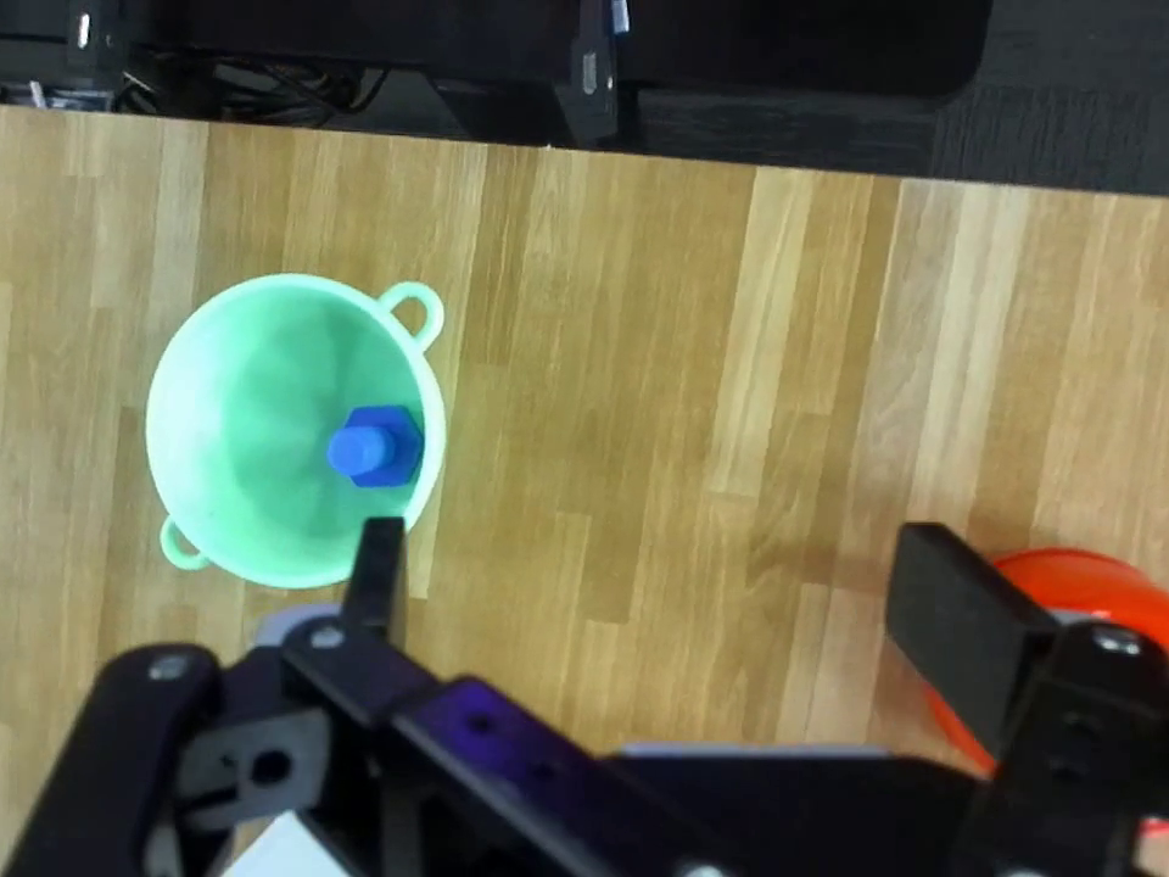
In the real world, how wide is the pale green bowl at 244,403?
0.159 m

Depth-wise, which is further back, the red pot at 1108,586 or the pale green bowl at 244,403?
the pale green bowl

